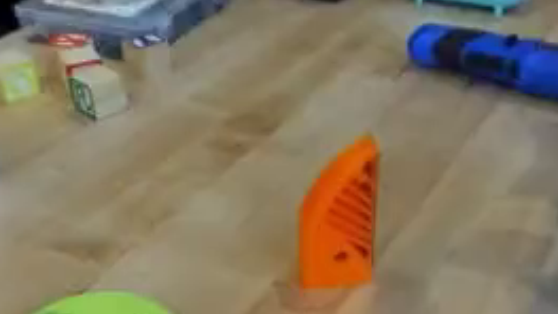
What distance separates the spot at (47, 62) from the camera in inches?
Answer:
Close to 28.0 inches.
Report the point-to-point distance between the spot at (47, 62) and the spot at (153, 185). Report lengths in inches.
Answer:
My estimate is 9.2 inches.
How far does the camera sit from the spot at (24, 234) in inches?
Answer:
Maybe 19.3 inches.
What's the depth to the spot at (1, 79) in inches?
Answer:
Estimated at 25.1 inches.
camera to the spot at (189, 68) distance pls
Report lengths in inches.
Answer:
27.6 inches.
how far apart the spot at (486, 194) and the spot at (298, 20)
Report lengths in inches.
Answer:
13.7 inches or so.
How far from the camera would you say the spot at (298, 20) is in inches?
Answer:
Its depth is about 31.6 inches.
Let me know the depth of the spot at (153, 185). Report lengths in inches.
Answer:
Maybe 21.1 inches.
